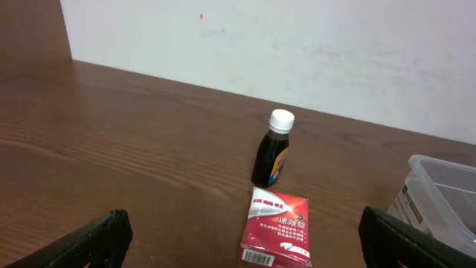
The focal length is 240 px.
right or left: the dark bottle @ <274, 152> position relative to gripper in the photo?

right

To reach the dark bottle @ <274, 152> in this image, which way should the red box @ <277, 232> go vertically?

up

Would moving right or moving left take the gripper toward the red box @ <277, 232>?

right

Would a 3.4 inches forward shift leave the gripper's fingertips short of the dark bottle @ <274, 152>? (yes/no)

yes

